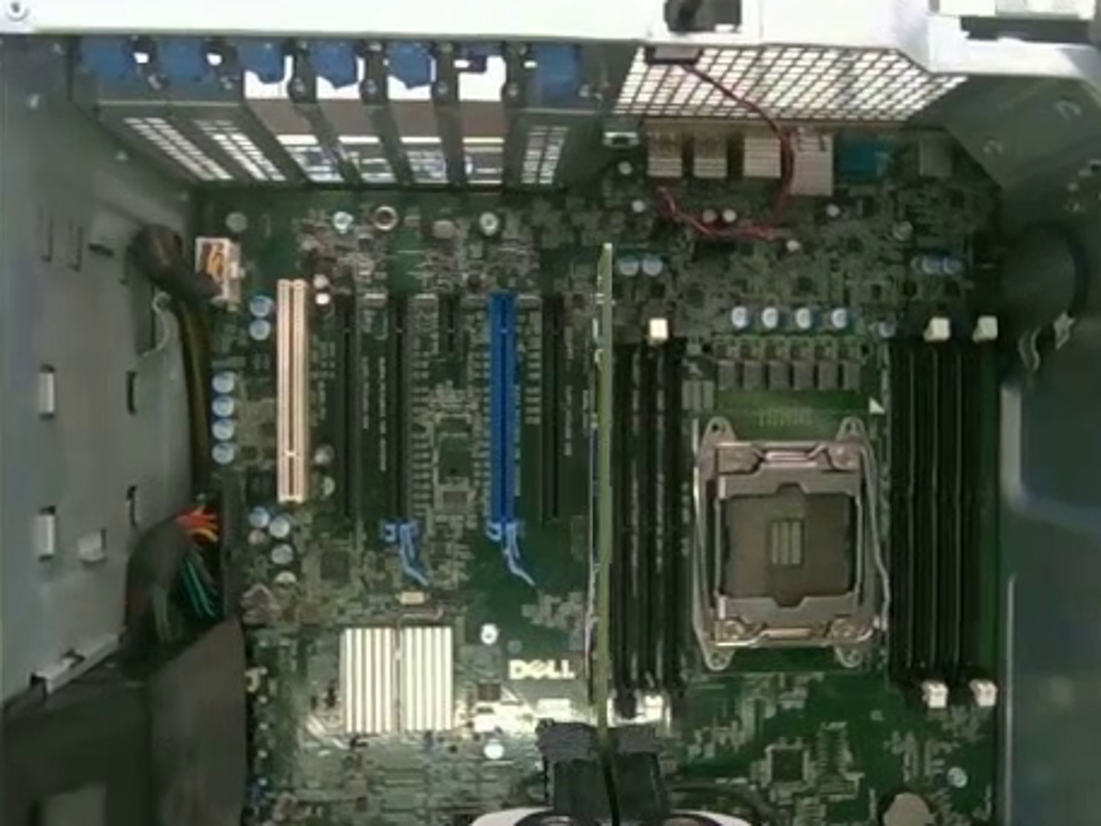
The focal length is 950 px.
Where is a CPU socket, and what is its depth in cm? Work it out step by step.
Pixel: (786, 557)
Edge pixels: (789, 444), (789, 646)
Span in the image = 646 - 444 = 202 px
Actual span ≈ 8.2 cm
Depth = focal length * actual span / span in the image = 950 * 8.2 / 202 = 38.6 cm
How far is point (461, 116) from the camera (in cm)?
28.5
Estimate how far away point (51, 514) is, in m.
0.26
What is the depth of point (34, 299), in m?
0.25
